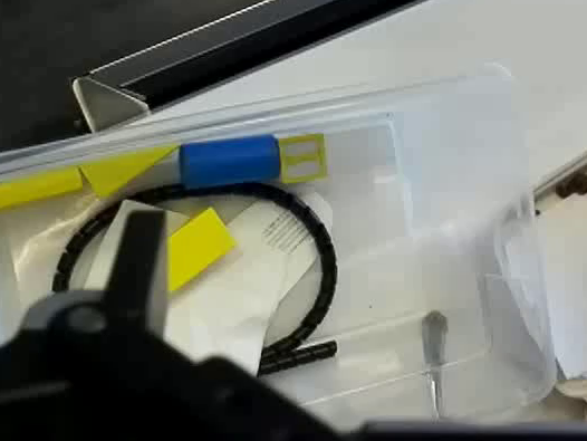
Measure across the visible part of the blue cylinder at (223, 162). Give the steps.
Physical size ≈ 6.5 cm
Edge pixels: (178, 167), (279, 156)
Apparent size = √((279 - 178)² + (167 - 156)²) = 102 px
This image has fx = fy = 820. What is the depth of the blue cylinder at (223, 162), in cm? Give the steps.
Distance = focal length · physical size / apparent size = 820 · 6.5 / 102 = 52.3 cm
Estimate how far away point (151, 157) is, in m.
0.50
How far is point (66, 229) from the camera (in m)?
0.52
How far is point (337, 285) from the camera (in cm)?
56.9
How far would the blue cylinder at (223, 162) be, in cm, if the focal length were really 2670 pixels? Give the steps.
Distance = focal length · physical size / apparent size = 2670 · 6.5 / 102 = 170.1 cm
